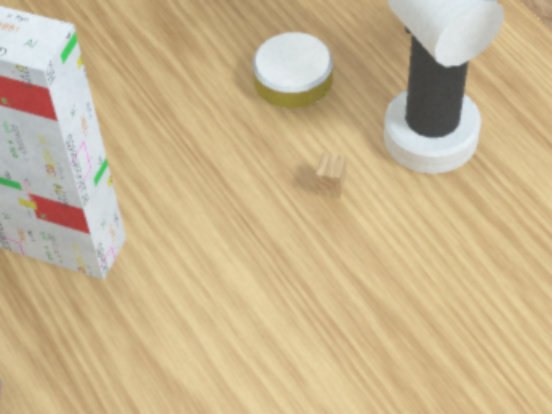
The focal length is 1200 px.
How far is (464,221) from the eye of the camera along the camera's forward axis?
46.66 inches

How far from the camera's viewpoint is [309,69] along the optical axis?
1.263 meters

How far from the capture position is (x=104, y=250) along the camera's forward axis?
114.0 centimetres

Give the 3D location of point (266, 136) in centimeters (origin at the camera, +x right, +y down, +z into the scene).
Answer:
(-1.0, -7.3, 125.7)

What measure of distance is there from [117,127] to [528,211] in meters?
0.432

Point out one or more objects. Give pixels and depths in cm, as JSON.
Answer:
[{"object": "block", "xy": [330, 175], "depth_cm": 118.2}]

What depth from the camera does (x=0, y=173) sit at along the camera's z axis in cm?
106.6

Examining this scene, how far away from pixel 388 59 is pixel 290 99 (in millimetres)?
127

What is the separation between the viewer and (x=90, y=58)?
52.49 inches

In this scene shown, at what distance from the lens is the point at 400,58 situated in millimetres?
1314

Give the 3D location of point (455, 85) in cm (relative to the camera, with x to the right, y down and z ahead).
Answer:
(16.8, -11.4, 114.5)

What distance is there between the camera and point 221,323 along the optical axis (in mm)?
1126

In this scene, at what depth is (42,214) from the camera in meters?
1.100
